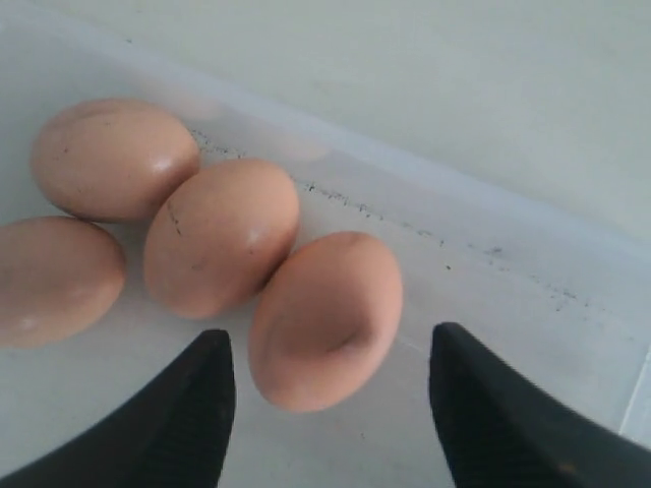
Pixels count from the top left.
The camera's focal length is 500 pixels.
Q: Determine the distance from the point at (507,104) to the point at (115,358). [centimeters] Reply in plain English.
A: approx 17.7 cm
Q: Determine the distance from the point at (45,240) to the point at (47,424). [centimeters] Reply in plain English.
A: approx 7.7 cm
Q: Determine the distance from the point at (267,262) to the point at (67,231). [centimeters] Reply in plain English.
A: approx 6.7 cm
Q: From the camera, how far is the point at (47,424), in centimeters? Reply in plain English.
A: 18.8 cm, roughly.
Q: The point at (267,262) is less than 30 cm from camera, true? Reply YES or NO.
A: YES
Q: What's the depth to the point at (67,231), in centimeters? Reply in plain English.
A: Its depth is about 16.3 cm.
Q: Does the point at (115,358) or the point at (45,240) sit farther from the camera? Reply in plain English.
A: The point at (115,358), I'd say.
